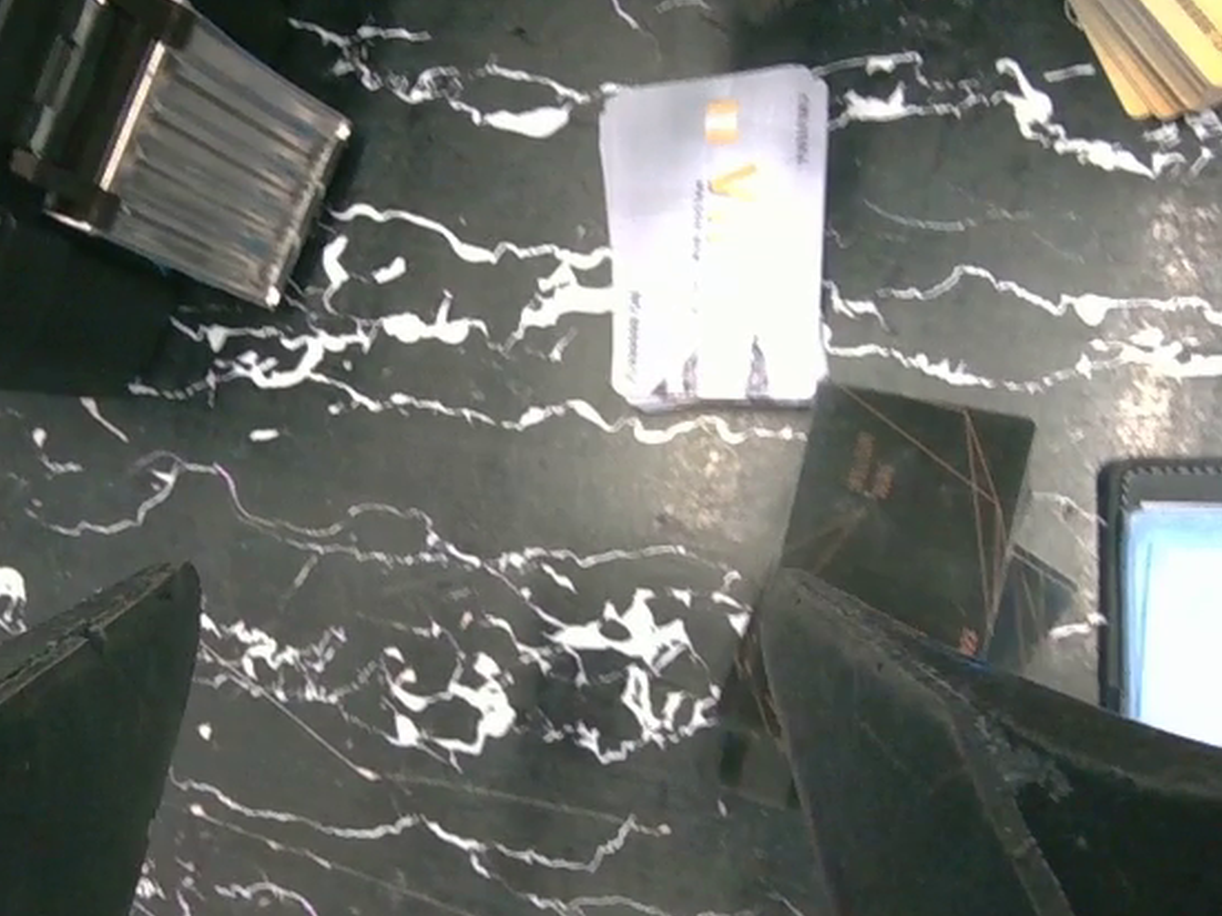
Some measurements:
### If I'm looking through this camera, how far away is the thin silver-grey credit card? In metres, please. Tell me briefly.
0.262 metres.

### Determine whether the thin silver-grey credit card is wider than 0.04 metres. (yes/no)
Yes.

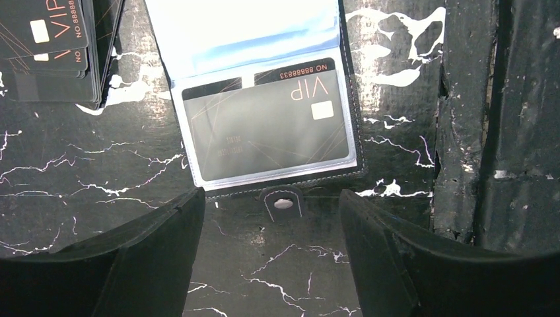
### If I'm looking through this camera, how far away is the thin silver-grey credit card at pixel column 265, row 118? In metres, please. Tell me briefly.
0.157 metres.

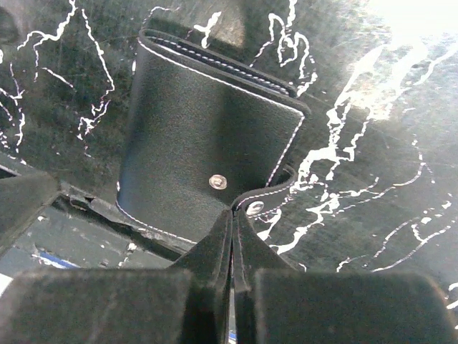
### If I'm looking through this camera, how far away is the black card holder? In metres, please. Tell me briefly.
0.133 metres.

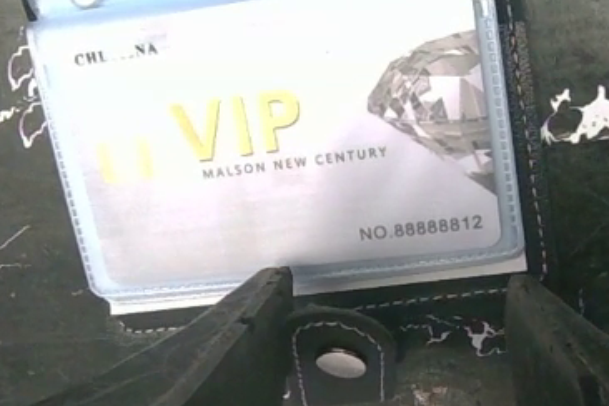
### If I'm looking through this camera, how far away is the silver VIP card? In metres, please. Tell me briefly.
0.143 metres.

